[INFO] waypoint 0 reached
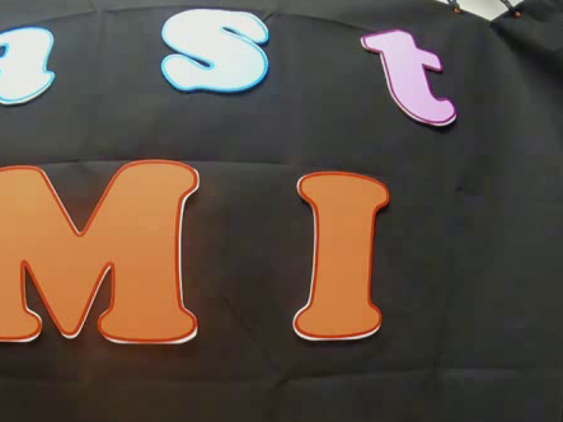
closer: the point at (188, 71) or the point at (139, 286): the point at (139, 286)
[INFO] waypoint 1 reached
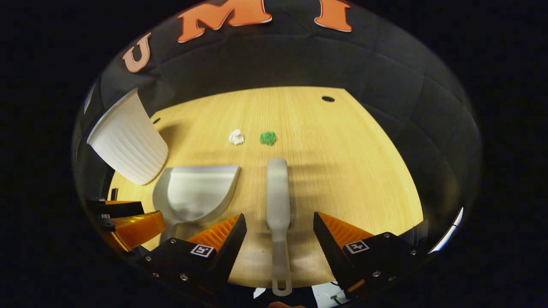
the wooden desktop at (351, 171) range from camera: 26.4 cm
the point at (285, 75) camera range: 47.2 cm
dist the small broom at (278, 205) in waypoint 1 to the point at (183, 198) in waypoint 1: 20.0 cm
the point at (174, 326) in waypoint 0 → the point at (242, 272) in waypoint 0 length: 14.4 cm
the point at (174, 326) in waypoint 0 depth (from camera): 58.7 cm
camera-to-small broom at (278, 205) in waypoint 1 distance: 18.8 cm
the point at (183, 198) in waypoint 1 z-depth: 22.7 cm
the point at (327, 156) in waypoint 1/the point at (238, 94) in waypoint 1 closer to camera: the point at (327, 156) in waypoint 1
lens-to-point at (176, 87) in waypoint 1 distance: 44.4 cm
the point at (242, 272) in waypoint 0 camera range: 63.5 cm
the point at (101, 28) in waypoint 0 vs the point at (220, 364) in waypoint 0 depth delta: 11.0 cm
